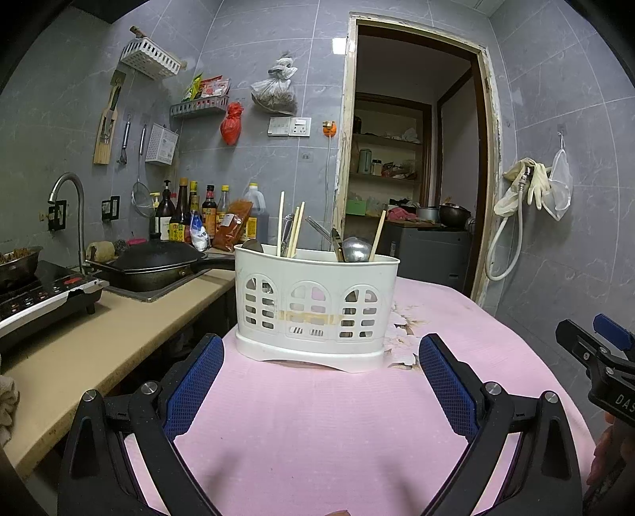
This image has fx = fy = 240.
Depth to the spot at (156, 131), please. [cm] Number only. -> 68.8
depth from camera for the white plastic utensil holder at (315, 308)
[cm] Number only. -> 24.6
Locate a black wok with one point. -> (158, 262)
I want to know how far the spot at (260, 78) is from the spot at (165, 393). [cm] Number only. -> 117.4
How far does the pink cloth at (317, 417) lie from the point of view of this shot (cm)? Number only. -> 18.5
